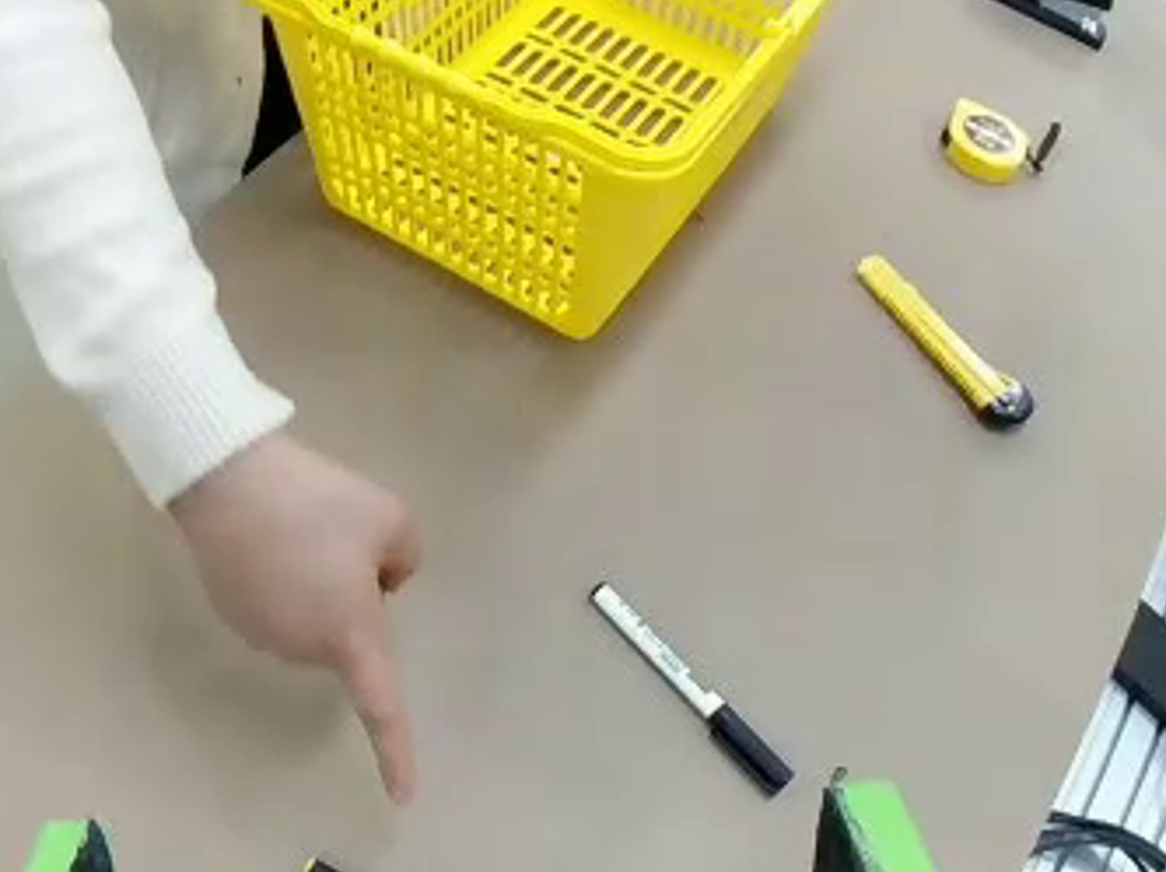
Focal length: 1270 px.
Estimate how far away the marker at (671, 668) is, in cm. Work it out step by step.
Actual span ≈ 13.8 cm
Edges: (595, 587), (782, 787)
Span in the image = sqrt((782 - 595)^2 + (787 - 587)^2) = 274 px
Depth = focal length * actual span / span in the image = 1270 * 13.8 / 274 = 64.0 cm
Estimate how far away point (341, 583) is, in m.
0.500
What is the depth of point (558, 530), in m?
0.660
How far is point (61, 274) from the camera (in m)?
0.497
